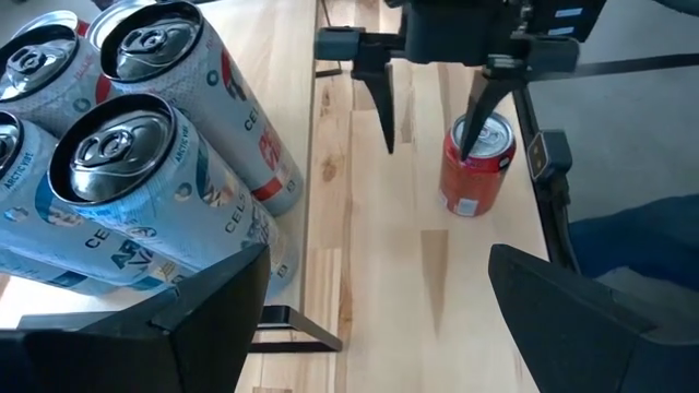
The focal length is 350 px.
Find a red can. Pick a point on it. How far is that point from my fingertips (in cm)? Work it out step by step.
Where the fingertips would meet: pixel (384, 261), depth ≈ 11.0 cm
Red can: pixel (476, 166), depth ≈ 32.4 cm
Ahead = object depth - fingertip depth = 32.4 - 11.0 = 21.4 cm
Right of the fingertips ≈ 10.5 cm
Down from the fingertips ≈ -4.9 cm
Total distance = √(ahead² + right² + down²) = √(21.4² + 10.5² + (-4.9)²) = 24.3 cm
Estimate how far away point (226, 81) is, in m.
0.186
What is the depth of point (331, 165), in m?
0.480
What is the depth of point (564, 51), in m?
0.231
